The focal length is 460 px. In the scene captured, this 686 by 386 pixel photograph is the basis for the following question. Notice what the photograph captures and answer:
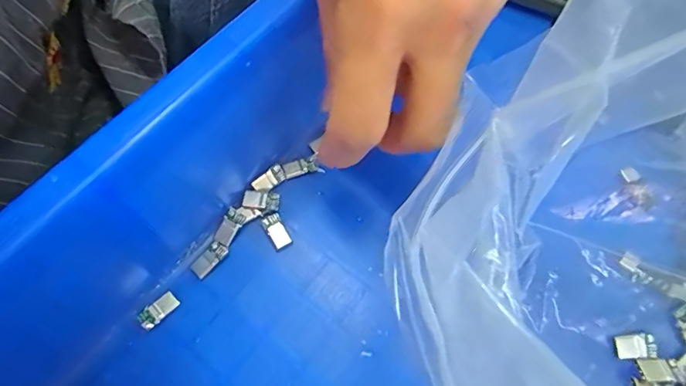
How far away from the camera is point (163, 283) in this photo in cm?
18.6

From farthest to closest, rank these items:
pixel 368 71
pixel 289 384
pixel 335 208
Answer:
pixel 335 208
pixel 289 384
pixel 368 71

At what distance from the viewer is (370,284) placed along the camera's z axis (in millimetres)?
188

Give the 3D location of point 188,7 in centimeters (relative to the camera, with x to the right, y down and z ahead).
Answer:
(-8.7, -10.4, 25.8)

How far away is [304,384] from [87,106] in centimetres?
23.6

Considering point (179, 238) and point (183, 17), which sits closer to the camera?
point (179, 238)

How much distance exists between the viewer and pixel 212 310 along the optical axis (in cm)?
18.5

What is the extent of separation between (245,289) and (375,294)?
0.174ft

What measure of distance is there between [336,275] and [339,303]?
1.1cm

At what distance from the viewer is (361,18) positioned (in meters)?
0.131

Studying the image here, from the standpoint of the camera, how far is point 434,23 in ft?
0.435

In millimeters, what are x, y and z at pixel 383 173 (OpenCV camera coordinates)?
(19, -9, 213)

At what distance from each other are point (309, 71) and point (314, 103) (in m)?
0.017

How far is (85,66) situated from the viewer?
11.80 inches

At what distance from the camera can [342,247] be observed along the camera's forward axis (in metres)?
0.195

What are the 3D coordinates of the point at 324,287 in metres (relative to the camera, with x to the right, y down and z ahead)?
(-0.007, 0.039, 0.188)

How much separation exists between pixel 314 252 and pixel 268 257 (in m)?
0.019

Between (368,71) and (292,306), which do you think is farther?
(292,306)

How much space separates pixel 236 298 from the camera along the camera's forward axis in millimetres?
187

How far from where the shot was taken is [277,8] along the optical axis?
16.4 cm

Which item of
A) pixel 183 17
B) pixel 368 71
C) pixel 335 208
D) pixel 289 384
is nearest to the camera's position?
pixel 368 71

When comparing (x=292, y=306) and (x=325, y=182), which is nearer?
(x=292, y=306)

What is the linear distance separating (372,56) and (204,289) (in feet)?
0.378
